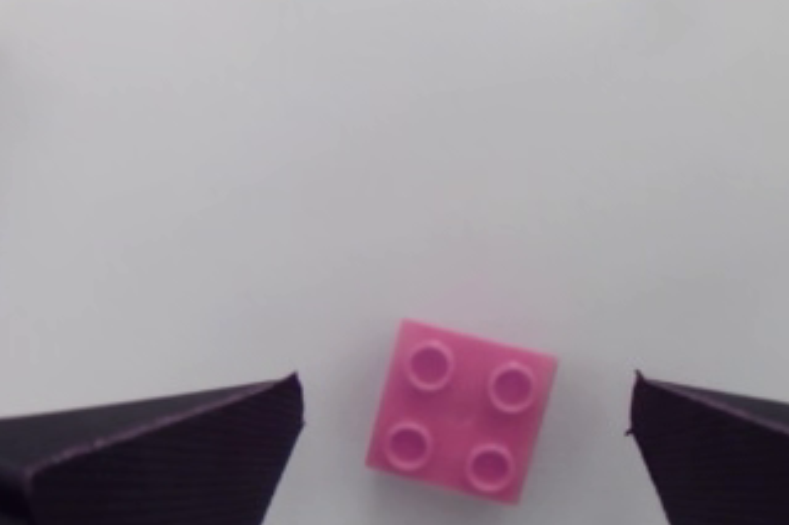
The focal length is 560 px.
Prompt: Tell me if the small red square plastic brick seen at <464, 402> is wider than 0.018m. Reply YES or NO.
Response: YES.

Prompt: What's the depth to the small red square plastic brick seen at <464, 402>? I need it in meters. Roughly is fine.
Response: Approximately 0.10m.

